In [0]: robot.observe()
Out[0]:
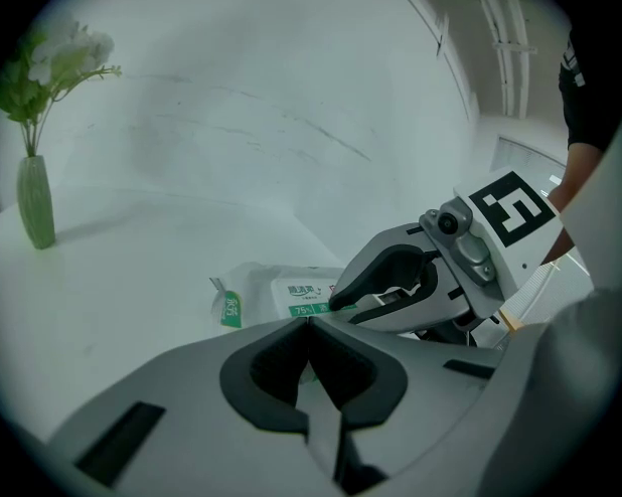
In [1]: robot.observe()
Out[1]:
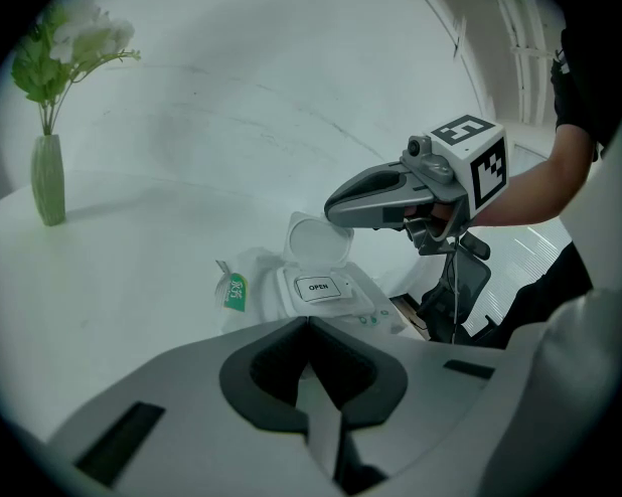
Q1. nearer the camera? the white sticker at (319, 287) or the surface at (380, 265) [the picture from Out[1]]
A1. It's the white sticker at (319, 287).

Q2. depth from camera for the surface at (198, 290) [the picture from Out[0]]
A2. Estimated at 16.1 centimetres.

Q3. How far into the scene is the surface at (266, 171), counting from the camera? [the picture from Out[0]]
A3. The camera is 45.0 centimetres from the surface at (266, 171).

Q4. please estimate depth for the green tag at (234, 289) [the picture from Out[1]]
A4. 10.8 centimetres, roughly.

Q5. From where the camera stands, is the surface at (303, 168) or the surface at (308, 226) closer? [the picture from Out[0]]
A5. It's the surface at (303, 168).

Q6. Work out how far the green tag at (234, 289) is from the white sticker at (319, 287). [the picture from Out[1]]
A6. ~7.6 centimetres

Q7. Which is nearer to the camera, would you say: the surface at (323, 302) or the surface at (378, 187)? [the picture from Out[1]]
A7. The surface at (323, 302).

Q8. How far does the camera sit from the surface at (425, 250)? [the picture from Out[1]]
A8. It's about 17.6 centimetres away.

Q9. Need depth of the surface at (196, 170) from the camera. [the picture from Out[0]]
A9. Looks like 34.7 centimetres.

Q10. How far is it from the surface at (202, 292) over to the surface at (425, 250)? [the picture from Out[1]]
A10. approx 27.5 centimetres

